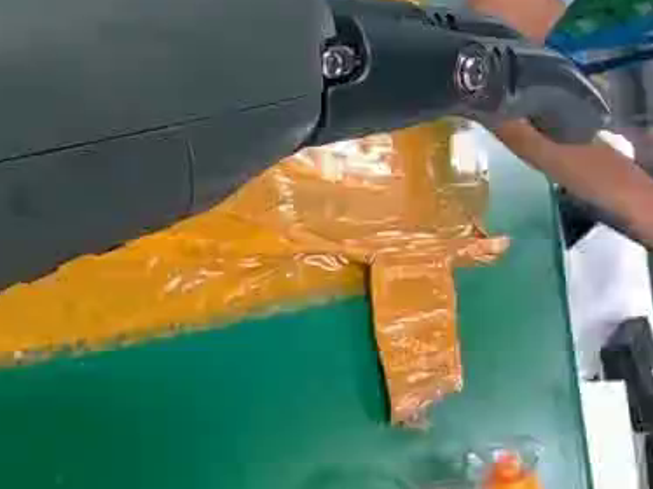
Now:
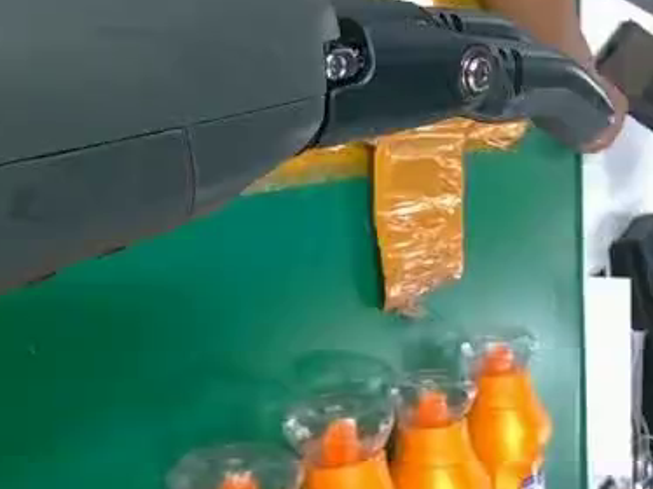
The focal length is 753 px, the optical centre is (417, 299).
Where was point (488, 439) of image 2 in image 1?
out of view
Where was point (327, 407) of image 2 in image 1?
out of view
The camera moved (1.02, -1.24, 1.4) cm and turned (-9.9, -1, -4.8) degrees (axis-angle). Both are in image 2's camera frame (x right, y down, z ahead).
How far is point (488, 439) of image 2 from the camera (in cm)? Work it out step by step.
Same point in image 1: out of view, so can't triangulate
Depth by eye: about 57.8 cm
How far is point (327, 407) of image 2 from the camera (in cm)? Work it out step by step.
Same point in image 1: out of view, so can't triangulate
Depth by eye: about 44.5 cm
